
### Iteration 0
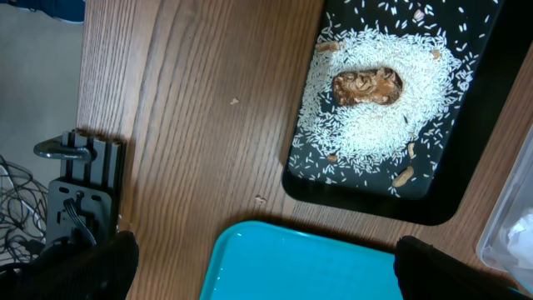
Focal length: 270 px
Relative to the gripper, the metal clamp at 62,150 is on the left.

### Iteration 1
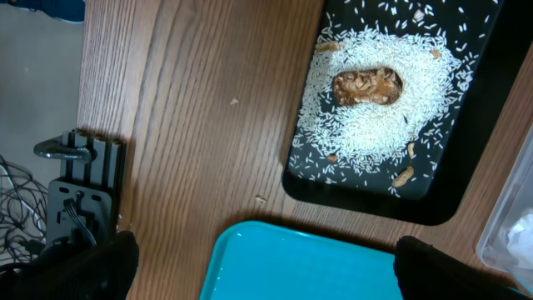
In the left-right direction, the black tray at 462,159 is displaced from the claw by 8.3 inches to the right.
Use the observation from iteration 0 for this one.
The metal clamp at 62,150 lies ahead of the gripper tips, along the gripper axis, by 7.2 inches.
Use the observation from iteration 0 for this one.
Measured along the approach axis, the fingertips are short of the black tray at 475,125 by 7.5 inches.
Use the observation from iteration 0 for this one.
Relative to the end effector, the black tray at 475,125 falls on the right.
